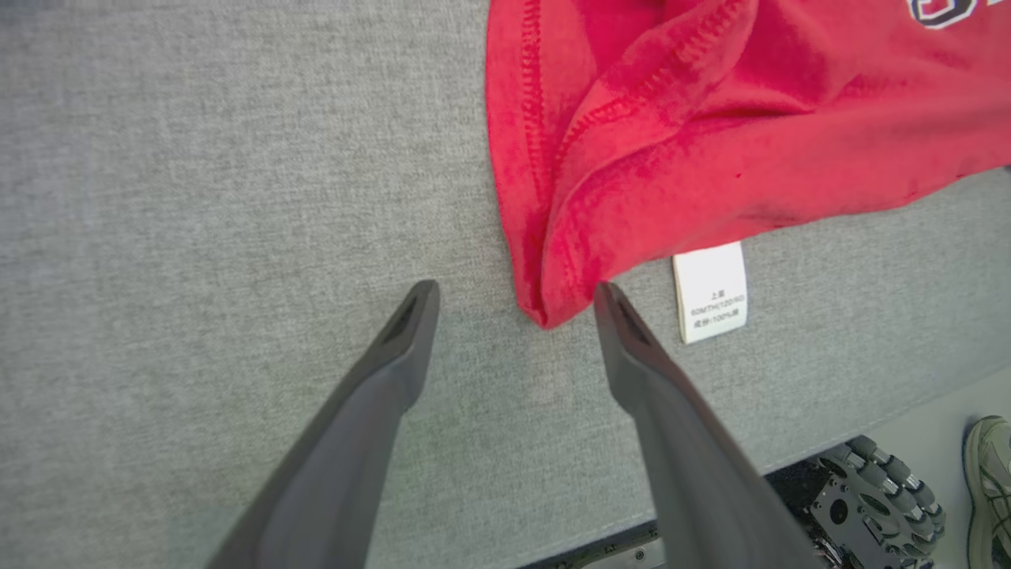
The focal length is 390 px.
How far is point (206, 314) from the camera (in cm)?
10.1
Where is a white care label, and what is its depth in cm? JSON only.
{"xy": [711, 279], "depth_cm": 13.8}
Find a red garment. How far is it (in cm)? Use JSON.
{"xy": [711, 121], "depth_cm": 12.9}
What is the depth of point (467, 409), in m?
0.119
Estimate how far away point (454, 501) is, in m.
0.119
